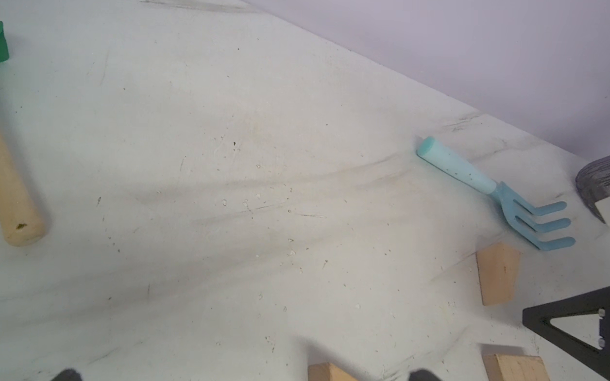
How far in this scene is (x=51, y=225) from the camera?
19.4 centimetres

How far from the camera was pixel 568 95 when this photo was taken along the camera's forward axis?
59.2 cm

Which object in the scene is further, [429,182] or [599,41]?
[599,41]

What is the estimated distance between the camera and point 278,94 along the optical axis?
36.9 cm

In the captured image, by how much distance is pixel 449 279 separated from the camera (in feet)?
1.18

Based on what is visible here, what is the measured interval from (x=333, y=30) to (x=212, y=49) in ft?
0.66

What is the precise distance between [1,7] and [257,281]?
1.038 ft

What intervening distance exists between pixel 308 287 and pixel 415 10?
38.7 cm

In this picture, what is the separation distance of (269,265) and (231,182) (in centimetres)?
7.6

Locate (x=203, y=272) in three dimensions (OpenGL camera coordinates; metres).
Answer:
(-0.077, -0.057, -0.233)

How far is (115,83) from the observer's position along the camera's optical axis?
0.893 feet

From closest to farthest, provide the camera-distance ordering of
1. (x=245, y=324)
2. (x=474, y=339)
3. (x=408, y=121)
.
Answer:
1. (x=245, y=324)
2. (x=474, y=339)
3. (x=408, y=121)

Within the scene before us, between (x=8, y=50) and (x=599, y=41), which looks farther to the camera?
(x=599, y=41)

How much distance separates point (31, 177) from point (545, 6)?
0.61m

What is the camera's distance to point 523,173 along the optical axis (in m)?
0.54

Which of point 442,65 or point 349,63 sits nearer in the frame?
point 349,63

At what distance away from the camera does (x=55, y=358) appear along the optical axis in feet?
0.54

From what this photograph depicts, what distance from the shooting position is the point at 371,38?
0.50 meters

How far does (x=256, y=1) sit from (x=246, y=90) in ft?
0.55

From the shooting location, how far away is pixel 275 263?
10.51 inches

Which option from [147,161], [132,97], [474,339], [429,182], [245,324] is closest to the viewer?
[245,324]

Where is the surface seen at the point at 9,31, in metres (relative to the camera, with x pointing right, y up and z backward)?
(-0.251, 0.128, -0.245)

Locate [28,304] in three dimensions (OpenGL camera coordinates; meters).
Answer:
(-0.166, -0.064, -0.169)
